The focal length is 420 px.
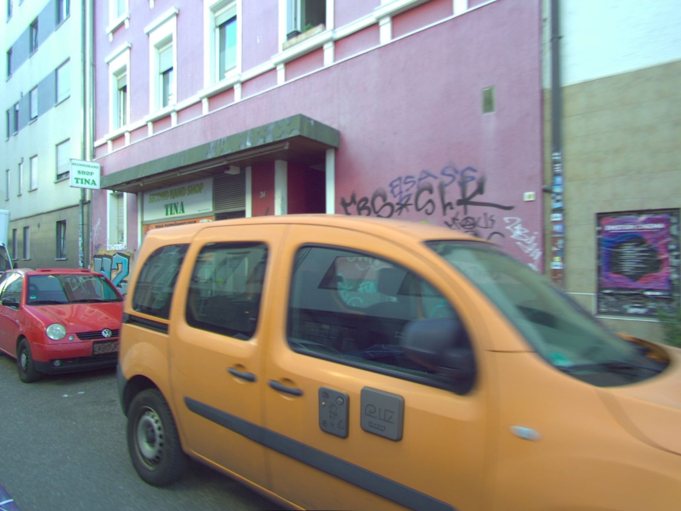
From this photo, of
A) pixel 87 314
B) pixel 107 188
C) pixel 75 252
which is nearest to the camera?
pixel 87 314

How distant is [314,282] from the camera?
3.35 m

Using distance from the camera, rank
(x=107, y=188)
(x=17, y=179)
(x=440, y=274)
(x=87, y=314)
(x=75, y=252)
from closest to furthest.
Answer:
(x=440, y=274) → (x=87, y=314) → (x=107, y=188) → (x=75, y=252) → (x=17, y=179)

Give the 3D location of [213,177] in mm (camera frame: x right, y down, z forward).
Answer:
(-2777, -1652, 9076)

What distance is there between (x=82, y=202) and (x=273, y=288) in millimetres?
12267

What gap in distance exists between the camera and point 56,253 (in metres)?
15.2

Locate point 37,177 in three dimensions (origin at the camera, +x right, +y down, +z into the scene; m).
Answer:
(-12.50, -3.13, 16.62)

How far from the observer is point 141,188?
34.7ft

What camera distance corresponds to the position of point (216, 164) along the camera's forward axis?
316 inches

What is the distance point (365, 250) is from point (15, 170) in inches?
899

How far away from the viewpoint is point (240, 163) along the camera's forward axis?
7.93m

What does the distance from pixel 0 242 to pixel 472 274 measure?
14.2 meters

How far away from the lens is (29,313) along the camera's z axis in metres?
5.25

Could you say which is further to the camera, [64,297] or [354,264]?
[64,297]

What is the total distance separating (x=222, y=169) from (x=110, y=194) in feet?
19.0

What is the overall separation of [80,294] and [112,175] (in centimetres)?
406

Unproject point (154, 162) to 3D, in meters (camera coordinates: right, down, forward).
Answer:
(-4.78, -2.32, 10.60)

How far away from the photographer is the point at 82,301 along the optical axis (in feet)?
19.3

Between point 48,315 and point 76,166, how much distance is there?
850 cm

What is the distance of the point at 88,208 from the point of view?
13.3 meters

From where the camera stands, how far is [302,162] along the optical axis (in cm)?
824

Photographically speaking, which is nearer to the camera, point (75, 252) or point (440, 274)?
point (440, 274)
